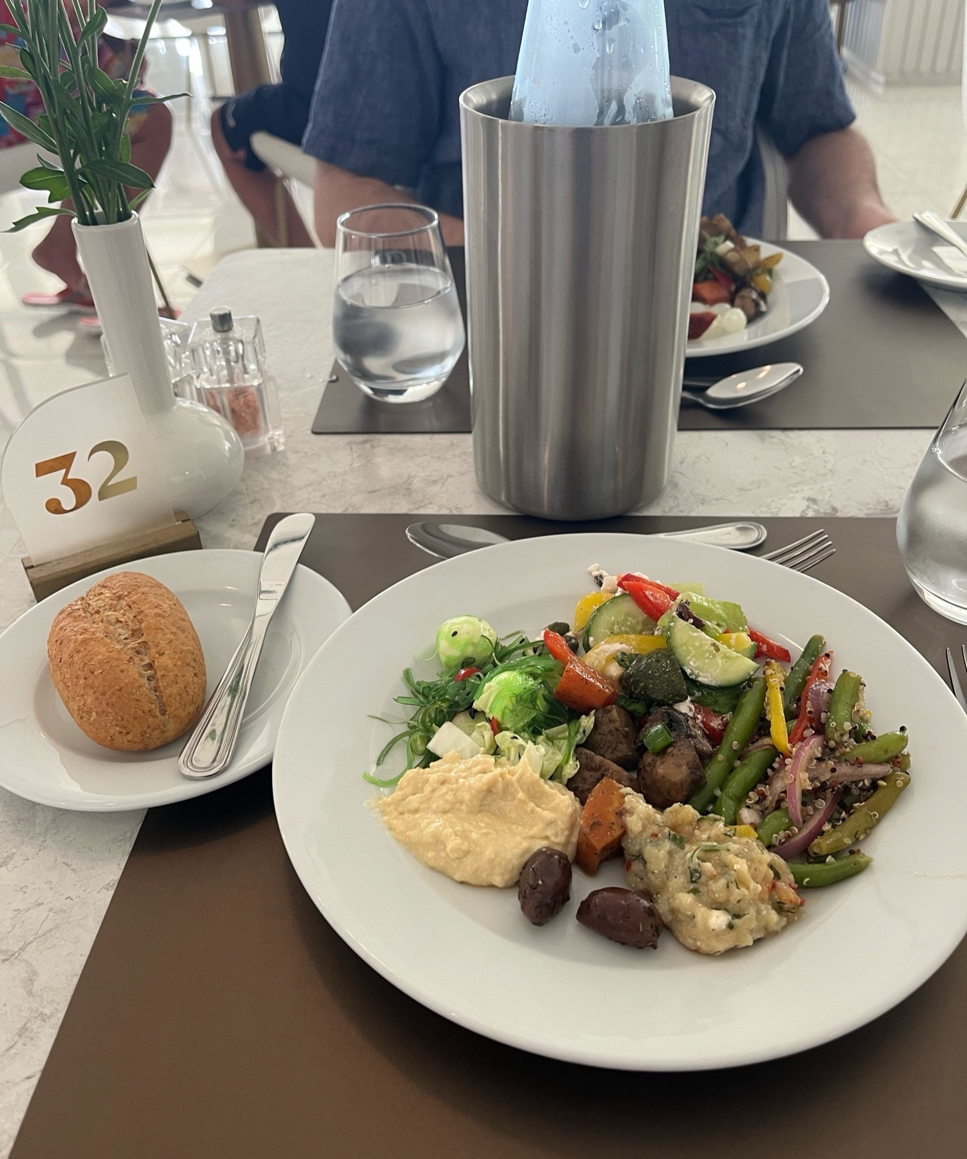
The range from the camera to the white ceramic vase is 723 millimeters.
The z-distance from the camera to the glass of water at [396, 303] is 807 millimeters.
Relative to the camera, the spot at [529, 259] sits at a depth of 655 millimeters.
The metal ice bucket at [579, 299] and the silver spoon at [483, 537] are 135 millimeters apart.
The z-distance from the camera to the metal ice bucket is 661 millimeters.
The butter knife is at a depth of 638 millimeters.
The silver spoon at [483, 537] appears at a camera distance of 723 millimeters.
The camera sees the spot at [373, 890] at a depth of 532 millimeters.
